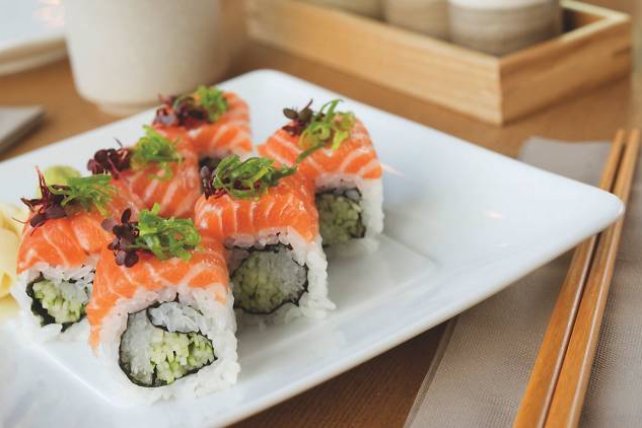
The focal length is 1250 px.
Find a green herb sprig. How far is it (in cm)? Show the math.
Pixel: (243, 176)
Edges: (203, 183), (296, 169)
Size in the image = sqrt((296 - 203)^2 + (183 - 169)^2) = 94 px
Actual size: about 3.0 cm
Depth = focal length * actual size / size in the image = 1250 * 3.0 / 94 = 39.9 cm
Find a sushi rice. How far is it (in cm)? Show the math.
Pixel: (170, 343)
Edges: (97, 349), (235, 338)
Size in the image = sqrt((235 - 97)^2 + (349 - 338)^2) = 138 px
Actual size: about 4.1 cm
Depth = focal length * actual size / size in the image = 1250 * 4.1 / 138 = 37.1 cm
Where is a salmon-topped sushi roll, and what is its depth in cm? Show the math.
Pixel: (164, 309)
Edges: (144, 212), (181, 395)
Size in the image = sqrt((181 - 144)^2 + (395 - 212)^2) = 187 px
Actual size: about 5.5 cm
Depth = focal length * actual size / size in the image = 1250 * 5.5 / 187 = 36.8 cm
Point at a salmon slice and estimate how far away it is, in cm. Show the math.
Pixel: (154, 279)
Edges: (89, 300), (225, 260)
Size in the image = sqrt((225 - 89)^2 + (300 - 260)^2) = 142 px
Actual size: about 4.1 cm
Depth = focal length * actual size / size in the image = 1250 * 4.1 / 142 = 36.1 cm
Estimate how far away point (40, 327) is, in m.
0.40
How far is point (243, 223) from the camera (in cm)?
39.3
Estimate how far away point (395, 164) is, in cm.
47.2
